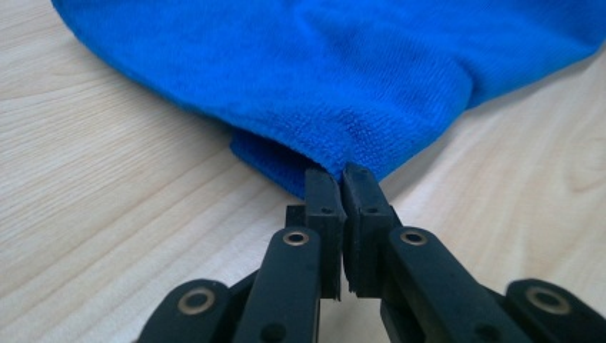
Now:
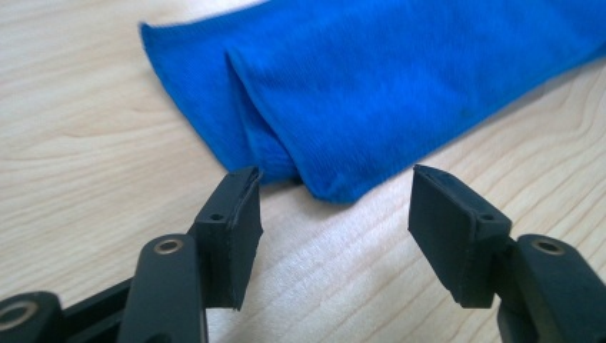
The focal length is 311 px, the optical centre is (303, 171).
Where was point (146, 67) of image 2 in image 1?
[67, 39]
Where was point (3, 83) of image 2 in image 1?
out of view
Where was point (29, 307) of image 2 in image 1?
on the gripper
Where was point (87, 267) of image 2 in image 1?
[16, 196]
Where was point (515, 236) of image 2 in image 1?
hidden
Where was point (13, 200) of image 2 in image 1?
out of view
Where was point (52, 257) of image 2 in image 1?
out of view
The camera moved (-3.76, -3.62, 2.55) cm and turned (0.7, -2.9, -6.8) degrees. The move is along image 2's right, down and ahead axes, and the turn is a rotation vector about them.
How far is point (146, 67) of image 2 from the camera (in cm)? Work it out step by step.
Same point in image 1: (67, 39)
Lens distortion: small
Corrected for the turn = (67, 39) rotated by (-0.7, 2.9, 6.8) degrees = (108, 23)
Parallax in y = 23 - 67 = -44 px
Pixels from centre = 23 - 171 = -148 px
Depth = (focal length * move down - pixels from centre * move ahead) / parallax = (311 * (-3.62) - (-148) * 2.55) / (-44) = (-1125.82 - (-377.4)) / (-44) = -748.42 / (-44) = 17.0 cm
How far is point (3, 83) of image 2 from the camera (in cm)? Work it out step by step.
Same point in image 1: out of view, so can't triangulate
Depth ~ 15.3 cm
